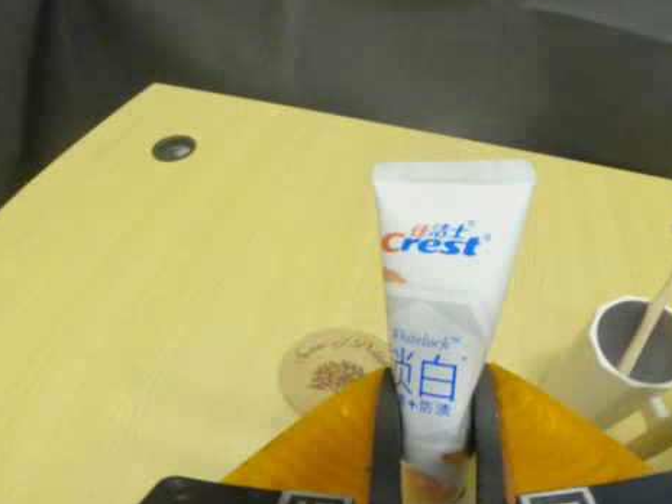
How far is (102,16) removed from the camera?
0.773m

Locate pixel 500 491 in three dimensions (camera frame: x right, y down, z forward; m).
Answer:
(0.030, 0.060, 0.082)

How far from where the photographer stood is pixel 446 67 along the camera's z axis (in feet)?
2.111

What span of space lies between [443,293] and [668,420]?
0.757ft

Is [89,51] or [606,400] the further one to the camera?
[89,51]

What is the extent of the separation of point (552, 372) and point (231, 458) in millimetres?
245

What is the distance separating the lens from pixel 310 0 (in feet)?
2.079

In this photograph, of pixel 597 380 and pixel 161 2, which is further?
pixel 161 2

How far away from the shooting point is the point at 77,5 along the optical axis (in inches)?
30.34

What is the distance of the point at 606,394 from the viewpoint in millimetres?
248

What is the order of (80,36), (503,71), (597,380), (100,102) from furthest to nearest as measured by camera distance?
(100,102), (80,36), (503,71), (597,380)

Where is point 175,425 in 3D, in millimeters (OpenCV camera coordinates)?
(-125, 151, 314)

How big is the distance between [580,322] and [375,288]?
0.651ft

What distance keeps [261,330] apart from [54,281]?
22.7cm

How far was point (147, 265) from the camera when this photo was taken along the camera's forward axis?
442mm

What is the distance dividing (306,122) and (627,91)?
1.644ft

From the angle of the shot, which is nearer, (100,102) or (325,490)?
(325,490)

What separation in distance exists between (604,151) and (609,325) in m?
0.502

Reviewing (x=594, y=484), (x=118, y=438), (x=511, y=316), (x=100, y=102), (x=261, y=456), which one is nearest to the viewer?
(x=594, y=484)

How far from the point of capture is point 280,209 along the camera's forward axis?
1.703 feet

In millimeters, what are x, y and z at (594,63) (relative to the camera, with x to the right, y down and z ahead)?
(377, -309, 551)

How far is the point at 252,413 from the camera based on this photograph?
12.95 inches

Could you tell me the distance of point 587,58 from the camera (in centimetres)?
55.1
